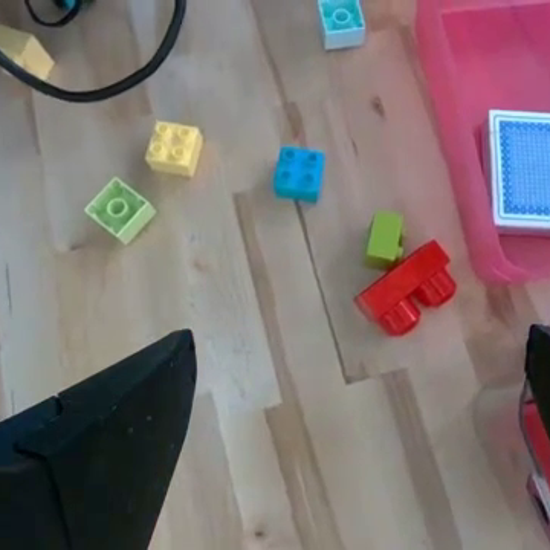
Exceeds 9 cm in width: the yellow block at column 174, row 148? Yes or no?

No.

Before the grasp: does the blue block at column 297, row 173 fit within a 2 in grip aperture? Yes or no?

Yes.

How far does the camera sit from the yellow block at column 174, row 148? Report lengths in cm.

35.3

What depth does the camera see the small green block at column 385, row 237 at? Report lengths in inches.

13.0

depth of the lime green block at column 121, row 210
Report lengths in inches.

13.6

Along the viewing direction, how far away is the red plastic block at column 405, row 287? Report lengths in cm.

32.2

